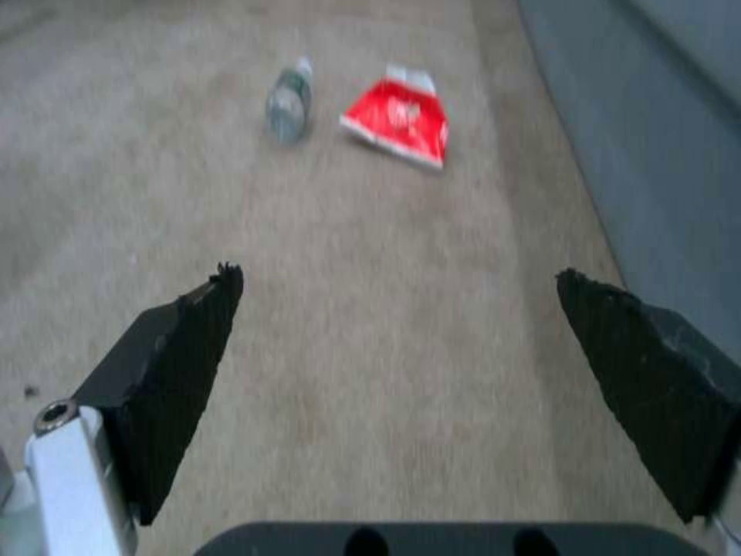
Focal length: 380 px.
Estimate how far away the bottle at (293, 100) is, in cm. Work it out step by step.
Actual size ≈ 6.6 cm
Edge pixels: (268, 99), (310, 101)
Size in the image = sqrt((310 - 268)^2 + (101 - 99)^2) = 42 px
Depth = focal length * actual size / size in the image = 380 * 6.6 / 42 = 59.7 cm
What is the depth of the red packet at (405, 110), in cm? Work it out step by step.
Actual size ≈ 13.6 cm
Edge pixels: (365, 92), (447, 130)
Size in the image = sqrt((447 - 365)^2 + (130 - 92)^2) = 90 px
Depth = focal length * actual size / size in the image = 380 * 13.6 / 90 = 57.4 cm
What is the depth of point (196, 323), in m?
0.09
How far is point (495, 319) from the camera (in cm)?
40.6
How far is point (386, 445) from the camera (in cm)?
31.9
